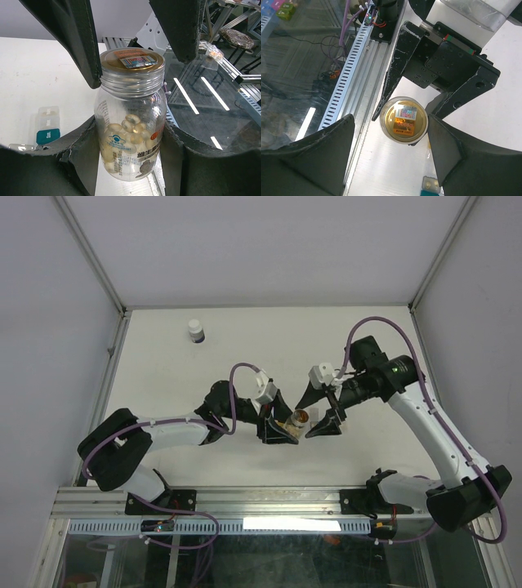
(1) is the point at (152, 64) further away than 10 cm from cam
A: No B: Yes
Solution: A
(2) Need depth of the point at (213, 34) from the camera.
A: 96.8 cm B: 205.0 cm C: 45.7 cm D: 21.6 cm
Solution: B
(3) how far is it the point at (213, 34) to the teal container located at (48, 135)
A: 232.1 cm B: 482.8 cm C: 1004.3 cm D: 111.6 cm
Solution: A
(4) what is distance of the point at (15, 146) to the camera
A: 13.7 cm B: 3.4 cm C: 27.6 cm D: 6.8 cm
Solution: C
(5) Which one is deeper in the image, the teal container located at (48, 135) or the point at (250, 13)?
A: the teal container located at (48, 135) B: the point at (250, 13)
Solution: B
